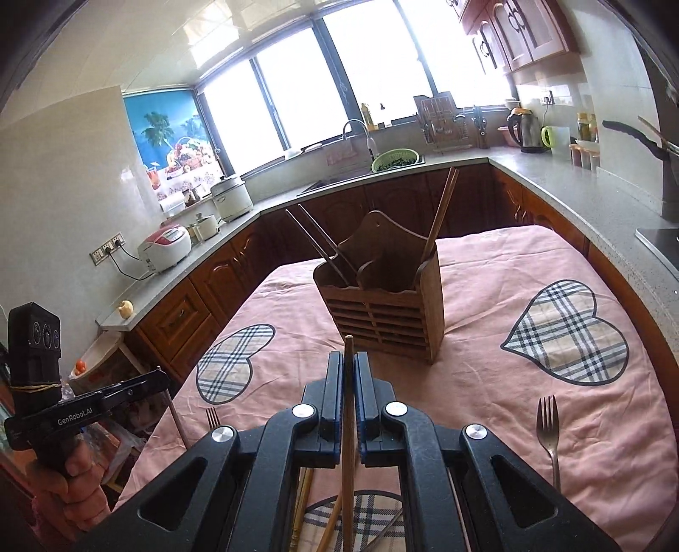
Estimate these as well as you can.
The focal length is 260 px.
The camera sees the point at (197, 147) at a depth of 175.9 centimeters.
In this photo, of the point at (517, 383) and the point at (531, 317), the more distant one is the point at (531, 317).
The distance separating the point at (197, 147) and the point at (531, 317) is roughly 248.0 centimeters.
Of the two, the point at (333, 213) and the point at (459, 442), the one nearest the camera is the point at (459, 442).
